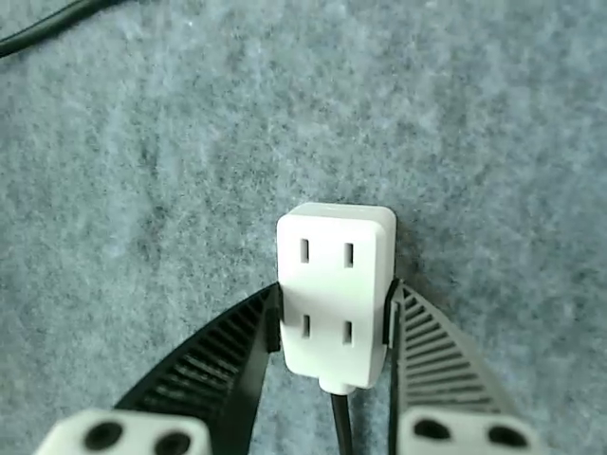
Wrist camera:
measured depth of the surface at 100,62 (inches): 6.1
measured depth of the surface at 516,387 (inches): 5.3
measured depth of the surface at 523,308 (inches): 5.1
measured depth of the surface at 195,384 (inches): 3.4
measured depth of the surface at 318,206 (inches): 5.2
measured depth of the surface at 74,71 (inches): 6.3
